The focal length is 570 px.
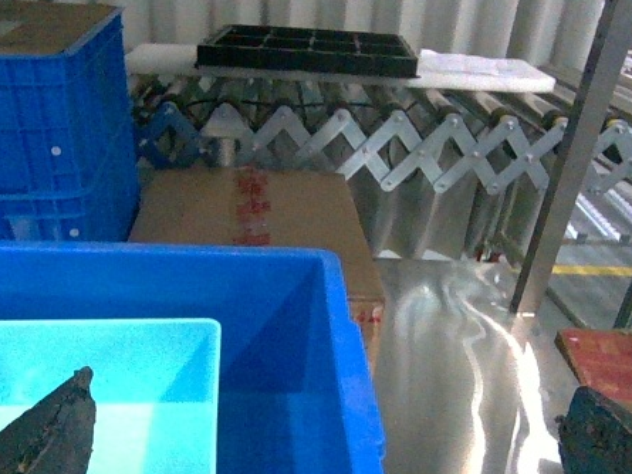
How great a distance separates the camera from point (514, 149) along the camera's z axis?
46.41 inches

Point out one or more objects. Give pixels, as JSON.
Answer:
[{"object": "bin", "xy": [13, 415]}]

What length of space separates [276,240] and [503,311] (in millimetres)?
467

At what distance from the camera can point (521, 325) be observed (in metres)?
1.043

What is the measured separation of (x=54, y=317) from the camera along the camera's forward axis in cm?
53.1

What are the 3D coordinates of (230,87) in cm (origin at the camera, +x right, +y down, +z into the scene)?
(-18.3, -31.8, 121.3)

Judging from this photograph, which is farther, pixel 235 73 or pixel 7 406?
pixel 235 73

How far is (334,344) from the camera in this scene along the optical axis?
1.356 feet

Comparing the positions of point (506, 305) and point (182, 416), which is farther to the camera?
point (506, 305)

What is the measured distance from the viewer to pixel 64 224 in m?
0.679

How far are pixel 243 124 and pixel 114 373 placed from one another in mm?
690

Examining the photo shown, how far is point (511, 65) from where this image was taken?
1.400 meters

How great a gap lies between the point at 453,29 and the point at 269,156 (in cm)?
82.3

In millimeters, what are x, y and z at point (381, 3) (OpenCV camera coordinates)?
(184, -671, 1683)

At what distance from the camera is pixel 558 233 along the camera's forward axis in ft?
3.289

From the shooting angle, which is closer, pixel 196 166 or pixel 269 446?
pixel 269 446

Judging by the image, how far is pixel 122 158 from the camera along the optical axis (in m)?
0.896

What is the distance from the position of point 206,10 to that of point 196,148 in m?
0.753
